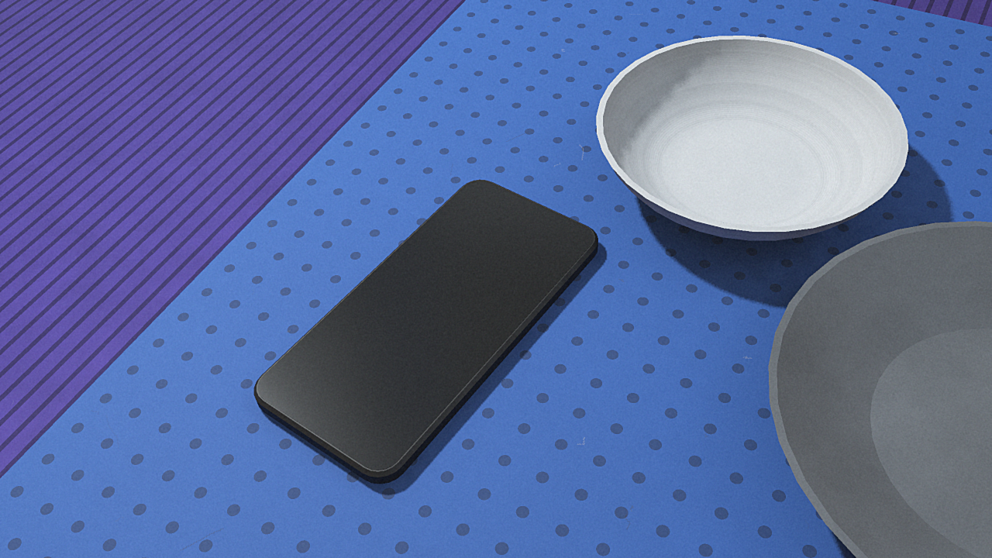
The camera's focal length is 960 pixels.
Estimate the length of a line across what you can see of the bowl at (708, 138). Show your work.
Physical size ≈ 13.6 cm
Edge pixels: (598, 138), (907, 138)
Size in the image = 907 - 598 = 309 px
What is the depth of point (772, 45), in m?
0.479
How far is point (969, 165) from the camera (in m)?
0.459
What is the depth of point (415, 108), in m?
0.509
